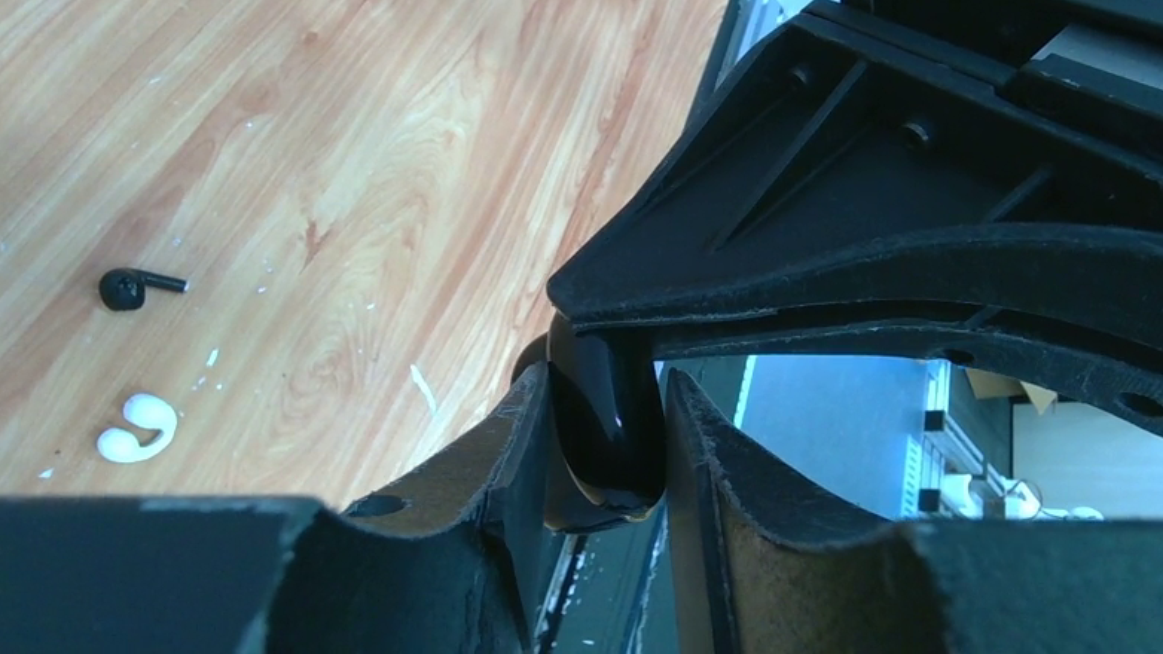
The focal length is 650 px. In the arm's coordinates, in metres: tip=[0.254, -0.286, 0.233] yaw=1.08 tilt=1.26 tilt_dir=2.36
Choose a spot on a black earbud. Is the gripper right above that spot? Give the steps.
Black earbud: at (124, 283)
Going straight down, the gripper lands at: (299, 423)
Gap right in the image ≈ -0.080 m
Gap up in the image ≈ 0.052 m
Image right, in the arm's axes = (cos(yaw), sin(yaw)) = (cos(1.08), sin(1.08)) = (0.471, 0.882)
Image up, in the arm's axes = (-sin(yaw), cos(yaw)) = (-0.882, 0.471)
Move = gap right · image right + gap up · image up = -0.080 · (0.471, 0.882) + 0.052 · (-0.882, 0.471) = (-0.084, -0.046) m
Goal = tip + move = (0.254, -0.286) + (-0.084, -0.046) = (0.170, -0.332) m
Length of the move = √((-0.084)² + (-0.046)²) = 0.096 m
Lined up (within 0.02 m)? 0.096 ≥ 0.02, so no
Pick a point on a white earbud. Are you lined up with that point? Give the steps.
White earbud: at (150, 415)
Going straight down, the gripper lands at: (299, 423)
Gap right in the image ≈ -0.062 m
Gap up in the image ≈ 0.000 m
Image right, in the arm's axes = (cos(yaw), sin(yaw)) = (cos(1.08), sin(1.08)) = (0.471, 0.882)
Image up, in the arm's axes = (-sin(yaw), cos(yaw)) = (-0.882, 0.471)
Move = gap right · image right + gap up · image up = -0.062 · (0.471, 0.882) + 0.000 · (-0.882, 0.471) = (-0.029, -0.055) m
Goal = tip + move = (0.254, -0.286) + (-0.029, -0.055) = (0.225, -0.341) m
Length of the move = √((-0.029)² + (-0.055)²) = 0.062 m
Lined up (within 0.02 m)? 0.062 ≥ 0.02, so no
